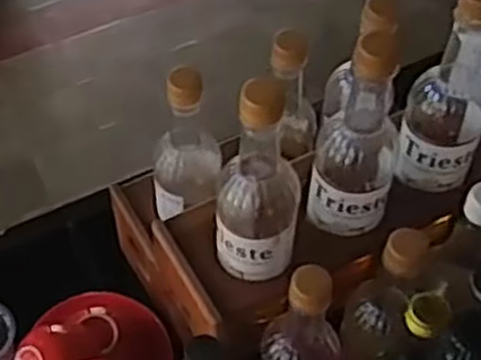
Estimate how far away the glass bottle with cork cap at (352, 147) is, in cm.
65.3
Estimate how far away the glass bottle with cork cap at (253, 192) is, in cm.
63.1
